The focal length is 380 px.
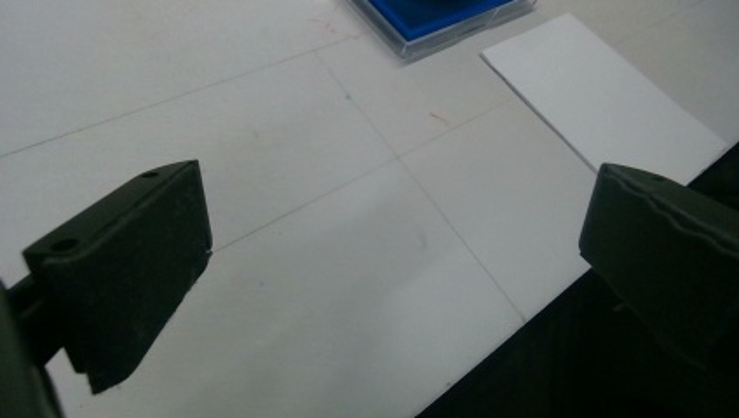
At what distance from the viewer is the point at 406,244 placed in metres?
0.19

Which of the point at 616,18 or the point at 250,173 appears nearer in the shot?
the point at 250,173

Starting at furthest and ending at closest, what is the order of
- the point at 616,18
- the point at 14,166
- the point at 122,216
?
the point at 616,18 → the point at 14,166 → the point at 122,216

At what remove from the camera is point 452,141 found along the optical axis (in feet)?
0.73

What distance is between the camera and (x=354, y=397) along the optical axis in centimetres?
15.4

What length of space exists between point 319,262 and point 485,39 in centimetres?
20.3

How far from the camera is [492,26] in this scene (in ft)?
0.91

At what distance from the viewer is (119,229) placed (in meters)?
0.06

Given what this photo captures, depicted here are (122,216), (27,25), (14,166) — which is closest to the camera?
(122,216)

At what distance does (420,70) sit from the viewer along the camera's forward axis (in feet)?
0.81

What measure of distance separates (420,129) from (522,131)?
6.5cm

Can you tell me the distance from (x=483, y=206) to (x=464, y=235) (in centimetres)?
2.2

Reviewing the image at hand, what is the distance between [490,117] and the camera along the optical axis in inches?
9.29

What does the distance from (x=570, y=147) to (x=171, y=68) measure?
24.4 cm

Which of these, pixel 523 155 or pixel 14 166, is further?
pixel 523 155

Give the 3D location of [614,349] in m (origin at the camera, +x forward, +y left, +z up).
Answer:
(0.181, -0.118, -0.067)

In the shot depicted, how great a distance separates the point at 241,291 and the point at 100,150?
0.10 m

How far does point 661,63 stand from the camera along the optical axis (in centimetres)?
29.0

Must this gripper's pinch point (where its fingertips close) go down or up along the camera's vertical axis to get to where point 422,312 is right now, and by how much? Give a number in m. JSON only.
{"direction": "down", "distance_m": 0.052}

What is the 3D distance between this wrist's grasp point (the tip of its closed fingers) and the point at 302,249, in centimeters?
8.4

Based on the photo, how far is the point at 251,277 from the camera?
170 mm

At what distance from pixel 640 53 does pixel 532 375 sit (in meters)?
0.27

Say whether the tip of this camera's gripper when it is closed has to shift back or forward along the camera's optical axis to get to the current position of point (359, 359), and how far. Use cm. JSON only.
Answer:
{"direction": "forward", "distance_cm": 5.3}

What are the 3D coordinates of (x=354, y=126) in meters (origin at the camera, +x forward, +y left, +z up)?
(0.217, 0.009, 0.048)

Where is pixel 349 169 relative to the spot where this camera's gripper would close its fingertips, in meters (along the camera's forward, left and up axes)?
(0.095, 0.016, 0.016)

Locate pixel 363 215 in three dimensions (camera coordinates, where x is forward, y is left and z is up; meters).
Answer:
(0.192, 0.003, -0.003)
